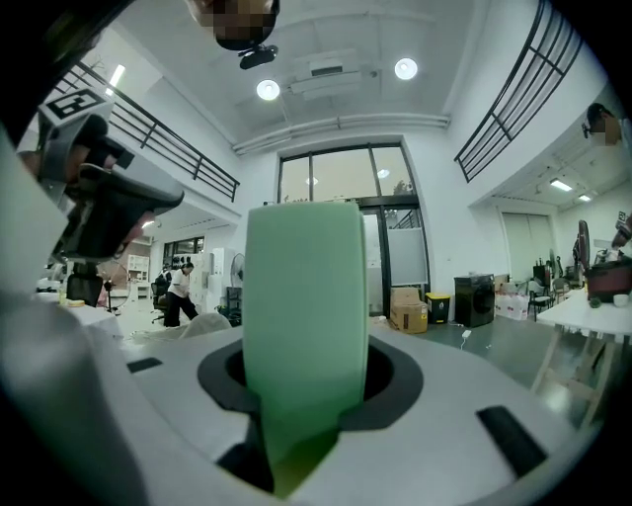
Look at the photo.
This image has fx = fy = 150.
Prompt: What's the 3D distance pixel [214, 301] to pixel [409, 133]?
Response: About 6.05 metres.

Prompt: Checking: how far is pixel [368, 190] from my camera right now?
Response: About 3.20 metres.

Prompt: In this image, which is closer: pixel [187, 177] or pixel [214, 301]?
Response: Pixel [187, 177].

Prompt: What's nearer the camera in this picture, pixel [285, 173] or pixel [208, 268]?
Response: Pixel [208, 268].

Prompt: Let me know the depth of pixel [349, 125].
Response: About 2.96 metres.

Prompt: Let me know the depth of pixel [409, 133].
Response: About 2.78 metres.

